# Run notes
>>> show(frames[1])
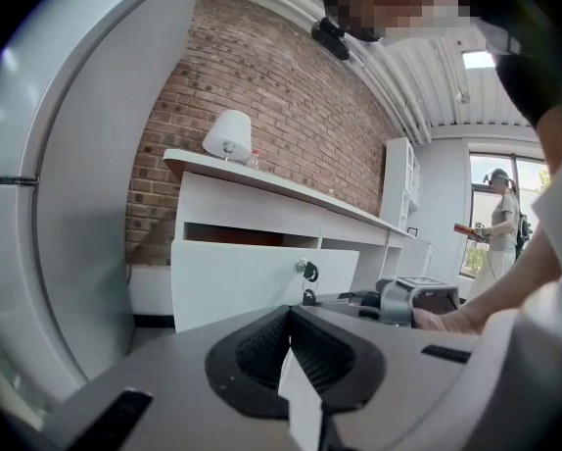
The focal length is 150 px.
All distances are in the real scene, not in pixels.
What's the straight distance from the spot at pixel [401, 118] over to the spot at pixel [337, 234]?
roughly 8.4 ft
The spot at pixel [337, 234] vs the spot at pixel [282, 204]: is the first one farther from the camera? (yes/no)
yes
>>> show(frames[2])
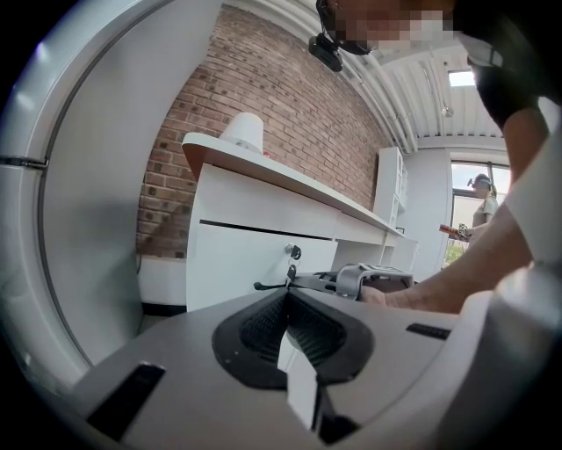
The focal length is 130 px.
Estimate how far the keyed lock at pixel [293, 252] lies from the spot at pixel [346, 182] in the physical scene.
roughly 4.1 ft
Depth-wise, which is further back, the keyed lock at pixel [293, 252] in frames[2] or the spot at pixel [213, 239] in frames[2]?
the keyed lock at pixel [293, 252] in frames[2]
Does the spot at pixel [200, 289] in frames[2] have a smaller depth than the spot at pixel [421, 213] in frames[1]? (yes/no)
yes
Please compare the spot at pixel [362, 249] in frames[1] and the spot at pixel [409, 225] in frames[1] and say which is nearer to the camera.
the spot at pixel [362, 249] in frames[1]
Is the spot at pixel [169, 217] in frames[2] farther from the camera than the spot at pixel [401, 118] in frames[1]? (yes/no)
no
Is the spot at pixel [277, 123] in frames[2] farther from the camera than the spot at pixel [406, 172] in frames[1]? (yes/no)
no
